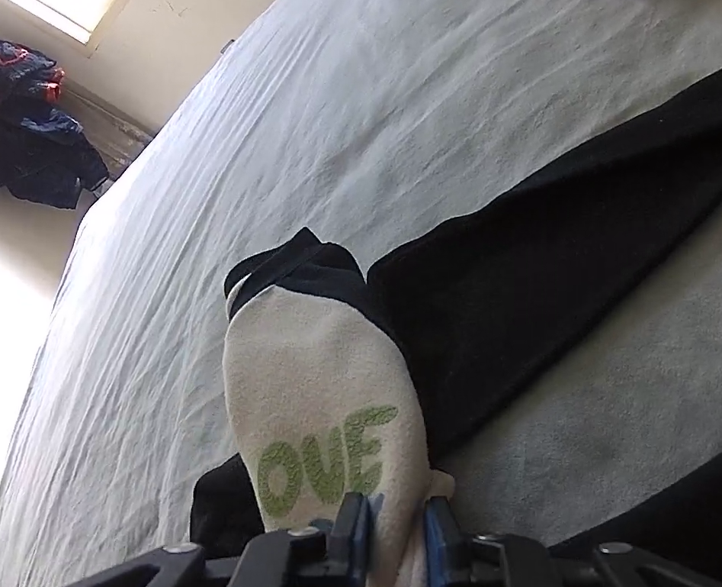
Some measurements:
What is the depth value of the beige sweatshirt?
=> Roughly 15.7 centimeters from the viewpoint.
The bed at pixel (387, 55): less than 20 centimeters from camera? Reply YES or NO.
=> NO
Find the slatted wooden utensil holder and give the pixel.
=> I don't see a slatted wooden utensil holder.
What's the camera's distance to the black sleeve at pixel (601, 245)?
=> Estimated at 21.3 centimeters.
